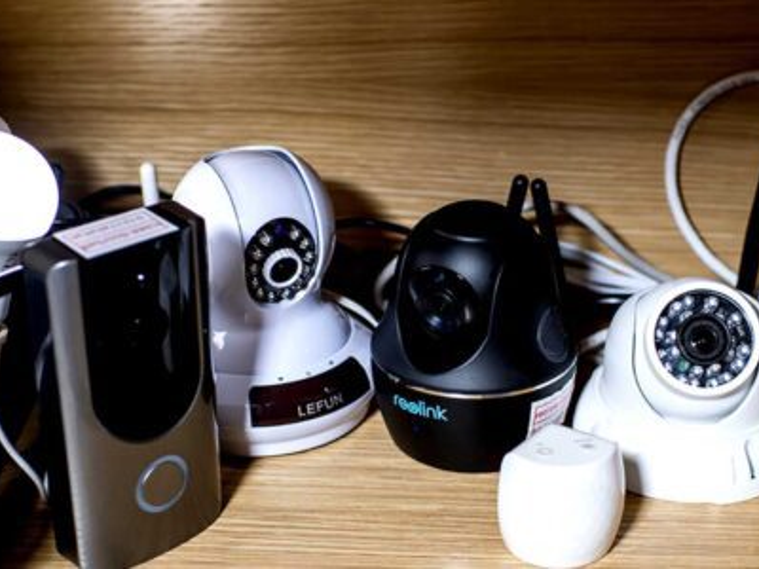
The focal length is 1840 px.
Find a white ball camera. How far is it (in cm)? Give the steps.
Location: (274, 306)
Opposite edges: (247, 150), (300, 450)
Apparent span = sqrt((300 - 247)^2 + (450 - 150)^2) = 305 px
Physical span: about 14.8 cm
Distance from the camera = focal length * physical span / apparent span = 1840 * 14.8 / 305 = 89.3 cm
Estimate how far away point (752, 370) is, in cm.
87.4
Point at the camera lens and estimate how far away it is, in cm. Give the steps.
Location: (703, 338)
Opposite edges: (661, 313), (746, 365)
Apparent span = sqrt((746 - 661)^2 + (365 - 313)^2) = 100 px
Physical span: about 4.8 cm
Distance from the camera = focal length * physical span / apparent span = 1840 * 4.8 / 100 = 88.3 cm
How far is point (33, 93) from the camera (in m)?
1.01
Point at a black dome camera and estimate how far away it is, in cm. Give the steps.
Location: (475, 332)
Opposite edges: (448, 469), (517, 177)
Apparent span = sqrt((517 - 448)^2 + (469 - 177)^2) = 300 px
Physical span: about 14.2 cm
Distance from the camera = focal length * physical span / apparent span = 1840 * 14.2 / 300 = 87.1 cm
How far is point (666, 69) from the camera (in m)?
1.01
